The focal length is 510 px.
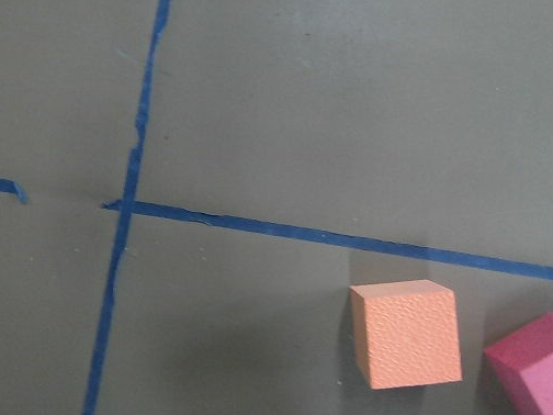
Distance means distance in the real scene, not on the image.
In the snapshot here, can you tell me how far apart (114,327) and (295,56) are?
0.254 meters

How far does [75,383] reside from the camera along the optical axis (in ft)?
1.288

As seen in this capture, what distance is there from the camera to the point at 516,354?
36.1cm

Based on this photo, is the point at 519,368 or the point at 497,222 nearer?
the point at 519,368

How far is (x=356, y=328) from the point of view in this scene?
1.258 ft

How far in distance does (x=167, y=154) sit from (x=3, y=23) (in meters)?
0.164

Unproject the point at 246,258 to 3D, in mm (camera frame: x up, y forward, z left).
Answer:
(-40, 394, 23)

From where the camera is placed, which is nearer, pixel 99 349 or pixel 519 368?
pixel 519 368

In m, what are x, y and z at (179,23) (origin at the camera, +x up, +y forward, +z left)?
(0.144, 0.397, 0.076)

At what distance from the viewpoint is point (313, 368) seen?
0.393 metres

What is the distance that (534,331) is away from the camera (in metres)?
0.379

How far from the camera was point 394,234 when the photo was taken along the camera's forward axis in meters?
0.395

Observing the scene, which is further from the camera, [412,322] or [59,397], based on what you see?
[59,397]

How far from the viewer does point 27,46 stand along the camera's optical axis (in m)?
0.397

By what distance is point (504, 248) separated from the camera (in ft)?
1.296

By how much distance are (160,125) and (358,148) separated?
15.5 cm

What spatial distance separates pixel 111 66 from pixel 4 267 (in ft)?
0.580

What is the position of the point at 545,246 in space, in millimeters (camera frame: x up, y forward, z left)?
(-30, 395, -210)

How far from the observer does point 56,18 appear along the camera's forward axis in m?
0.397

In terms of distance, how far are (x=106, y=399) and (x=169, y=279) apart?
0.104 meters

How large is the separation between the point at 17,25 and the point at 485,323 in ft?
1.421
